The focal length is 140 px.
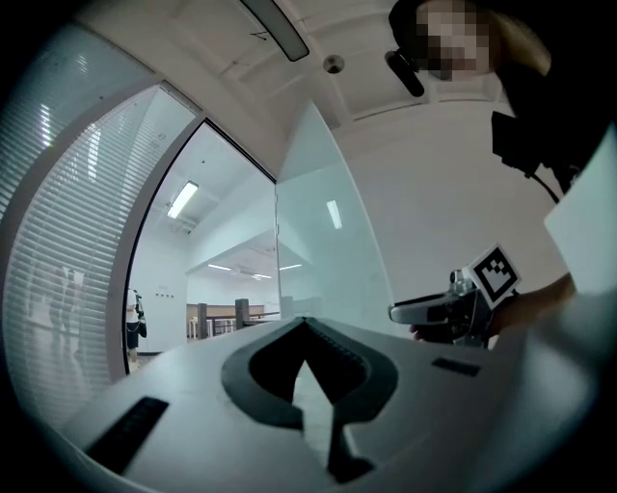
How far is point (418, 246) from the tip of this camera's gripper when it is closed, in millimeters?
1142

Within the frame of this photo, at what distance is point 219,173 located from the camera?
2.40 metres

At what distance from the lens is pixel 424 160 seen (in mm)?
1020

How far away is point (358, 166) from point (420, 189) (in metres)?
0.66

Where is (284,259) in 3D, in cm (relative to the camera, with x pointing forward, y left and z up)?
(111.0, 17.5, -9.7)

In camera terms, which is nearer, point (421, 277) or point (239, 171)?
point (421, 277)

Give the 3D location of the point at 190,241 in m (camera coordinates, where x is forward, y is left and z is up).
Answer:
(3.271, 3.137, 0.156)

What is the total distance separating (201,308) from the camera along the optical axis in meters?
2.31

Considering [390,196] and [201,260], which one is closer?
[390,196]

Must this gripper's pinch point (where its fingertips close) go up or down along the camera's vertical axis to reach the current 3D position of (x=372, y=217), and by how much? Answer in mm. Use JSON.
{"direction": "up", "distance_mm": 304}

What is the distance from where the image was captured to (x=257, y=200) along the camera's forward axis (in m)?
2.25

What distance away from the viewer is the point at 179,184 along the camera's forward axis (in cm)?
227.5

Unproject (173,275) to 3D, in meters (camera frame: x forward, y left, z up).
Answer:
(2.724, 3.244, -0.700)

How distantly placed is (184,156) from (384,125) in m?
3.23

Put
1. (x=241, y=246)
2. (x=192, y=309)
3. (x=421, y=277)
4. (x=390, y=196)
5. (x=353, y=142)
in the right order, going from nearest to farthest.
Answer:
(x=421, y=277) < (x=390, y=196) < (x=353, y=142) < (x=241, y=246) < (x=192, y=309)

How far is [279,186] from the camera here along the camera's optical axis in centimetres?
137.1

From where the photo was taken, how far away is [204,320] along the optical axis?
7.476 feet

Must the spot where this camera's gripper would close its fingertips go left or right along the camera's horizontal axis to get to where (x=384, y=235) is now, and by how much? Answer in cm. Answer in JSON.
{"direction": "right", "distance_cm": 59.4}

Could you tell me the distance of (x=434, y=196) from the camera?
925 mm

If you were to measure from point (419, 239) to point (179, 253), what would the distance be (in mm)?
4613

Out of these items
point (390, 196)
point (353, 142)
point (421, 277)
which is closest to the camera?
point (421, 277)

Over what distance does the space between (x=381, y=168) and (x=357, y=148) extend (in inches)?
22.83

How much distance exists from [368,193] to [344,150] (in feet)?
2.74

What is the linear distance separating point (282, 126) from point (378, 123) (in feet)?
4.60

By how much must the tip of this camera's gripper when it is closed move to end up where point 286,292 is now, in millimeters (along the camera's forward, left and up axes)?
(917, 159, -279)

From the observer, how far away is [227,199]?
110.34 inches

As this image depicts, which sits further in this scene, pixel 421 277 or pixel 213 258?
pixel 213 258
